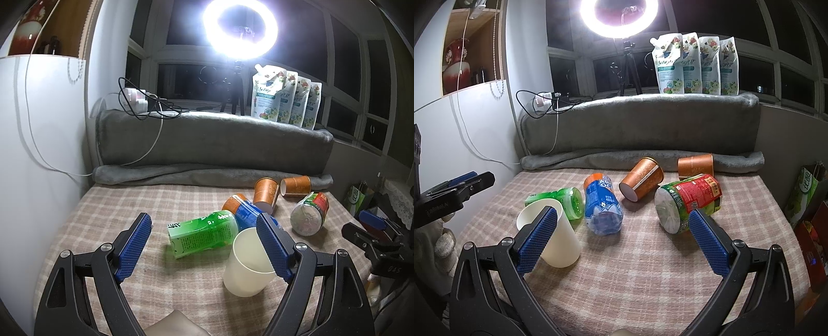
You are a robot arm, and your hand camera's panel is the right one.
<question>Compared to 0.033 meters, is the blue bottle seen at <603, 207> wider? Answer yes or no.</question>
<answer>Yes.</answer>
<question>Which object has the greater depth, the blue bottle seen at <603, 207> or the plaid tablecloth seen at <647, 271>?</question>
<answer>blue bottle</answer>
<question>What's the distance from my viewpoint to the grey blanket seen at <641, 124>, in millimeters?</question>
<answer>433</answer>
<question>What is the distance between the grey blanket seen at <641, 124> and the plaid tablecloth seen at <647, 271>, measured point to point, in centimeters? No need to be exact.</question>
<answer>36</answer>
